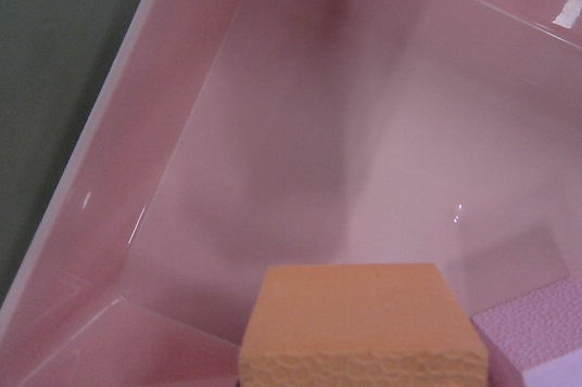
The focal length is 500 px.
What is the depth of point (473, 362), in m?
0.102
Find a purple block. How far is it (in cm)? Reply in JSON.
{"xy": [561, 335], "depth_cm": 22.6}
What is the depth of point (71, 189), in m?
0.165
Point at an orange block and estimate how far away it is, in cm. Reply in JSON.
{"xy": [349, 324], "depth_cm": 11.5}
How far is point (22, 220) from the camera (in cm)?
26.2
